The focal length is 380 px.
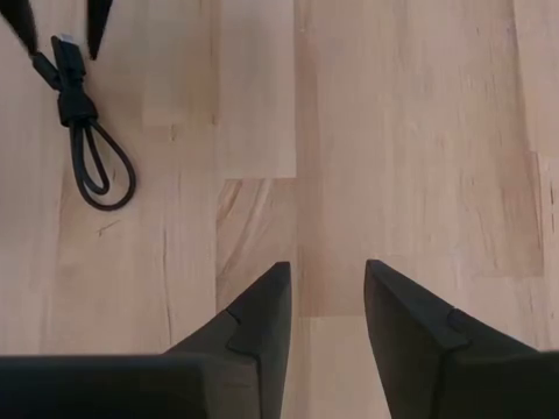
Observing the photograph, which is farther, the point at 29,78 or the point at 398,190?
the point at 29,78

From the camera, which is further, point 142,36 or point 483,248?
point 142,36

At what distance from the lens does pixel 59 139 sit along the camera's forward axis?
23.4 centimetres

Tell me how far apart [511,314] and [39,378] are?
0.758 ft

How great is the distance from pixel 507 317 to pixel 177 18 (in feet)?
0.877

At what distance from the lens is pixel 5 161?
9.21 inches

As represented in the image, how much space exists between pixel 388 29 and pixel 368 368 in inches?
7.98

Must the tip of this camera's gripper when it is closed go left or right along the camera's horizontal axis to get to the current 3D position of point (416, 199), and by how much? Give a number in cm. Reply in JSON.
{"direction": "right", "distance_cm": 6.5}

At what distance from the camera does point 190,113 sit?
232mm

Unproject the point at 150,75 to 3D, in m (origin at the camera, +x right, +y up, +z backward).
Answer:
(-0.080, 0.083, -0.237)

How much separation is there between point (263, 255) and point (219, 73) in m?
0.115

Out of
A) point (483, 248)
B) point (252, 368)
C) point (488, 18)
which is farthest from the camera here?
point (488, 18)

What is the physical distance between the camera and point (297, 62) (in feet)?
0.763

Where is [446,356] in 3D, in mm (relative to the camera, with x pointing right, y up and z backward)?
(27, -24, -60)

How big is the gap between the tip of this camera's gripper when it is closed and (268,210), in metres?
0.115

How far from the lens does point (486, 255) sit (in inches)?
8.23

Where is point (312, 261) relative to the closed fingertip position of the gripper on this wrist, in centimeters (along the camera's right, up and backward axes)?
(0.4, -1.0, -10.6)

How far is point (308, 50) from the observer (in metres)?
0.233

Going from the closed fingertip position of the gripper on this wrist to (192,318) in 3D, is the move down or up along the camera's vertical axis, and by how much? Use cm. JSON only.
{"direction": "down", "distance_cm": 4.2}

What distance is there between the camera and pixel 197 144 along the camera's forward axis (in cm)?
22.8

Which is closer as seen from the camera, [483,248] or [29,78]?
[483,248]

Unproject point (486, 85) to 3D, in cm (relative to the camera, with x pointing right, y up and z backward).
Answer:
(12.6, 7.6, -22.4)

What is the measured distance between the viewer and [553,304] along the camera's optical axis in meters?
0.203

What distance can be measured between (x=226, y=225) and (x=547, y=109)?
0.671ft

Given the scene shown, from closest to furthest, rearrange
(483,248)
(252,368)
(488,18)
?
(252,368) → (483,248) → (488,18)

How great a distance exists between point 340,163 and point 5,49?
224mm

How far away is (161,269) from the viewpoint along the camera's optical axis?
0.218m
